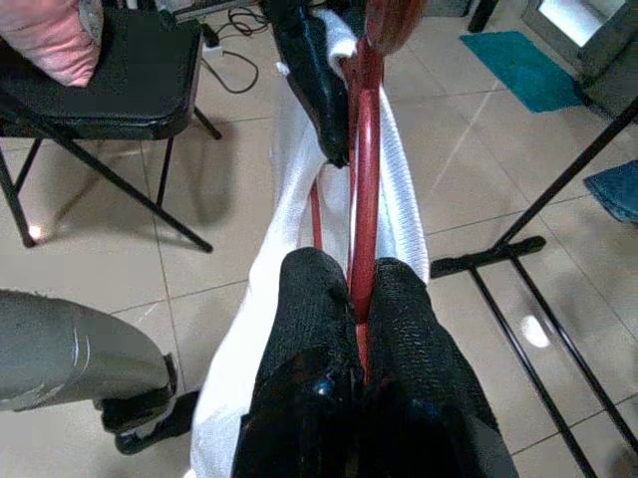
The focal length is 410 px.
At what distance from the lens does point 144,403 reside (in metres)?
0.48

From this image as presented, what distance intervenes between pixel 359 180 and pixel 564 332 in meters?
1.10

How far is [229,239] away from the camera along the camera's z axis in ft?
3.42

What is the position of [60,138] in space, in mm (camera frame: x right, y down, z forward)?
(-471, -178, 737)

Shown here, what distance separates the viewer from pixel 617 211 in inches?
21.55

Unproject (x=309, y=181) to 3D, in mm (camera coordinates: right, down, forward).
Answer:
(-3, -25, 185)

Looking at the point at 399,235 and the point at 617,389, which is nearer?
the point at 399,235

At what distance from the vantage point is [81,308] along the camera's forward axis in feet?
1.24

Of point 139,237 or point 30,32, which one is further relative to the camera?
point 139,237

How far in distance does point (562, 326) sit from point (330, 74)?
110.1 centimetres

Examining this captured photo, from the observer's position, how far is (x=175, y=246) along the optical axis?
3.329 ft

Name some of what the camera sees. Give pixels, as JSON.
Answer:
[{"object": "red hanger", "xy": [361, 219]}]

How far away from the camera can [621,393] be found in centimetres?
92.2

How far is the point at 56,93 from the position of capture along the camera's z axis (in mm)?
748

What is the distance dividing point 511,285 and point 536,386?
26.4 centimetres

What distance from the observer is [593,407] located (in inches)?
35.52

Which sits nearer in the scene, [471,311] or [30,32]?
[30,32]

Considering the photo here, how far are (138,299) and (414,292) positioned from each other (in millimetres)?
973
